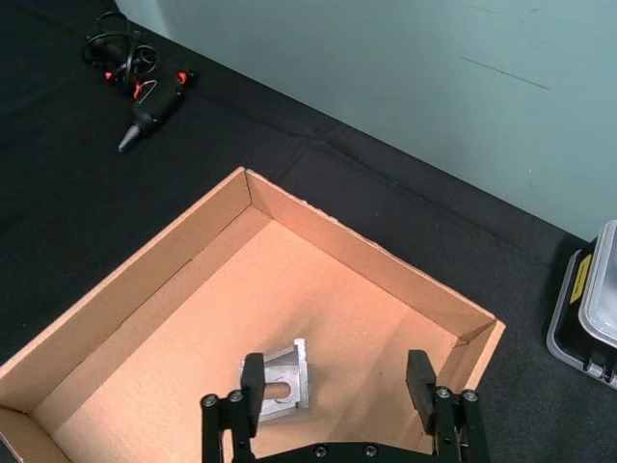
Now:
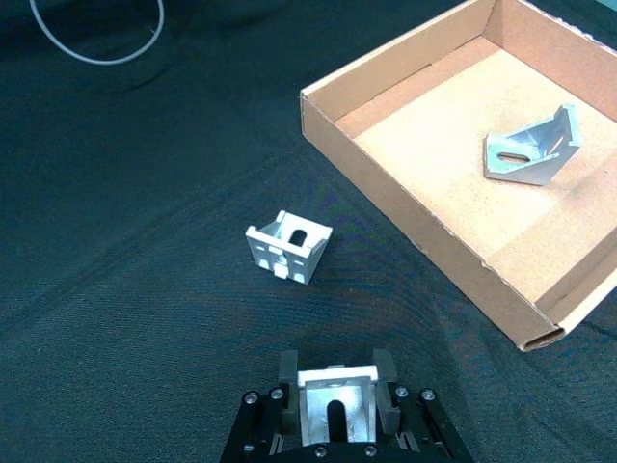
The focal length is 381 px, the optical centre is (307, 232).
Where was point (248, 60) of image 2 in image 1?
out of view
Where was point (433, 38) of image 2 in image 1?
[173, 244]
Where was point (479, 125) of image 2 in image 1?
[240, 340]
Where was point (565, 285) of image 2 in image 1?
out of view
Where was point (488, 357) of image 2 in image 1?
out of view
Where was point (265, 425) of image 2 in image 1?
on the gripper
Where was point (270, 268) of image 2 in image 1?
out of view
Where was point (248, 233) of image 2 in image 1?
out of view
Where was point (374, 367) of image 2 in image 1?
out of view
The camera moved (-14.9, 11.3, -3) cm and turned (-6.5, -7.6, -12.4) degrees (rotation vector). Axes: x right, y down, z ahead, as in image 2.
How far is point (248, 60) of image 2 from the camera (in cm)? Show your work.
In image 1: out of view, so can't triangulate
Depth ≈ 31.9 cm
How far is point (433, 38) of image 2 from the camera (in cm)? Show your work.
In image 1: (173, 244)
Lens distortion: small
With the camera's turn undone = (173, 244) rotated by (6.5, 7.6, 12.4) degrees = (232, 178)
Disparity in x = 232 − 433 = -201 px
Pixels from centre = 232 − 307 = -75 px
Depth = (focal length × move right − pixels from centre × move ahead) ÷ disparity = (381 × (-14.9) − (-75) × (-3)) ÷ (-201) = (-5676.9 − 225) ÷ (-201) = -5901.9 ÷ (-201) = 29.4 cm
